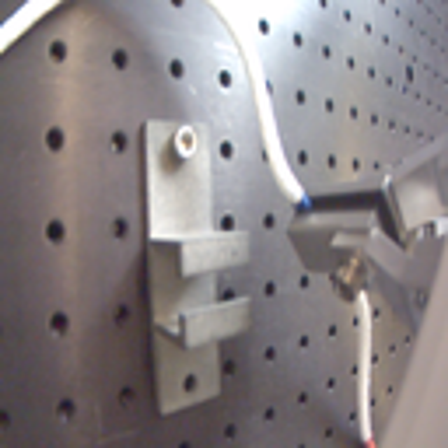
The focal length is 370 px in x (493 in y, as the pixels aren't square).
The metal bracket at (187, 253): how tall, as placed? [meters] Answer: 0.029 m
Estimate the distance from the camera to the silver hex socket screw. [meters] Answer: 0.145 m
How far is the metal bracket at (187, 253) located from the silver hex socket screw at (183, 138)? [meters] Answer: 0.042 m
